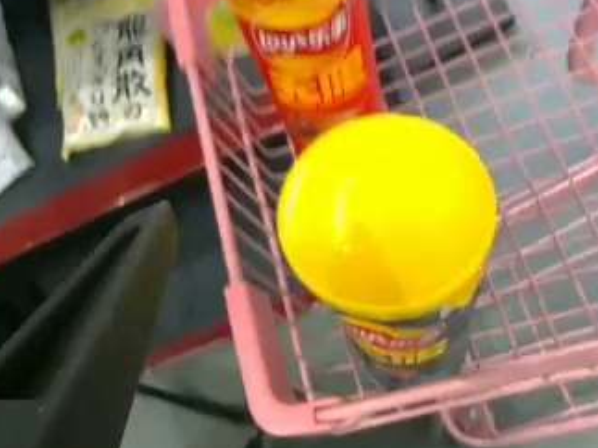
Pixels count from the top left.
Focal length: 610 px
Question: Camera-to-yellow lid at column 387, row 197 range?
Answer: Approximately 180 mm

Question: Edge to edge, how wide is the yellow lid at column 387, row 197?
Answer: Approximately 67 mm

